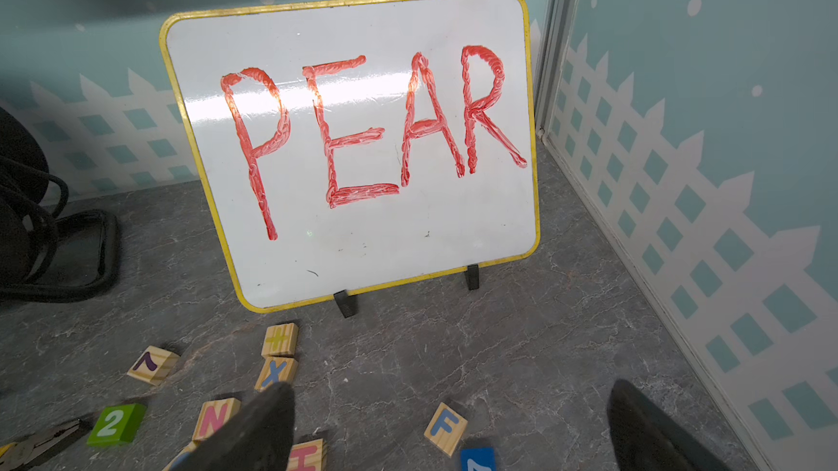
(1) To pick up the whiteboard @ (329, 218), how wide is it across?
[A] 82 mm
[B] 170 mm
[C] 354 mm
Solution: [C]
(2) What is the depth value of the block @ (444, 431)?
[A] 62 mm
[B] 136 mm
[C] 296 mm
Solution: [C]
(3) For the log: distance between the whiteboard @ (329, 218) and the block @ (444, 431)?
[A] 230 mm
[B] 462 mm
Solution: [A]
